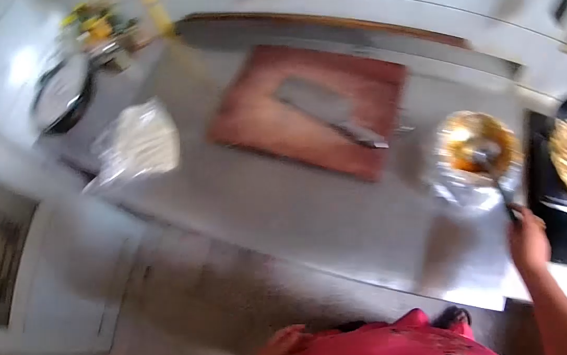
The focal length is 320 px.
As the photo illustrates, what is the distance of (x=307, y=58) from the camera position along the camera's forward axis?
804mm

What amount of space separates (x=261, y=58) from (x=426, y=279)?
70.4 cm

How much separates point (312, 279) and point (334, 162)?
70.4cm

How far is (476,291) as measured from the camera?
0.543m

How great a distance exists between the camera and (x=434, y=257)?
0.592 metres

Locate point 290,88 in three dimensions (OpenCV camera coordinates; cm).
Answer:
(1.4, -21.4, 75.5)

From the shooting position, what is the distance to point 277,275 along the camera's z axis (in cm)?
128.4

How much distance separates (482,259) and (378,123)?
364 mm

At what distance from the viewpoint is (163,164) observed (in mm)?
794

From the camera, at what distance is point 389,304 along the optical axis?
116.3 cm

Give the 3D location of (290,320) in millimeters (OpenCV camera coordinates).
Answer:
(18, 623, 1304)

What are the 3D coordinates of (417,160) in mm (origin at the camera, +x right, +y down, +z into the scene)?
(277, -35, 626)

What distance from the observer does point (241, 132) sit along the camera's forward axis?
31.49 inches

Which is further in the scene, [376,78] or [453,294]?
[376,78]

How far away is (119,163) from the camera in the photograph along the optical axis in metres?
0.816

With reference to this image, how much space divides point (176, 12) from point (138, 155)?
0.475 m

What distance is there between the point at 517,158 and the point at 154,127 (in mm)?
885

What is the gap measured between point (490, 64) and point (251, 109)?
62.2 centimetres

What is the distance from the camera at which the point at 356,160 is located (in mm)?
669
